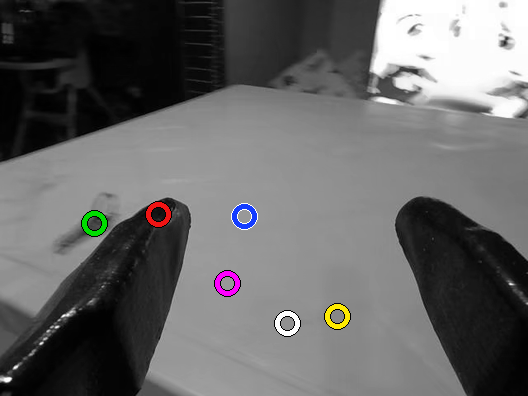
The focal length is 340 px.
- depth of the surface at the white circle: 9 in
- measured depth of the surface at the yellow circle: 9 in
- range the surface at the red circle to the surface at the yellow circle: 7 in
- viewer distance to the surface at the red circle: 3 in
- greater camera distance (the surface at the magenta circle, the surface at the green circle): the surface at the green circle
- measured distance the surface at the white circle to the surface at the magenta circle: 2 in
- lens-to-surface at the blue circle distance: 13 in
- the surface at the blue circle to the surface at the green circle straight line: 6 in
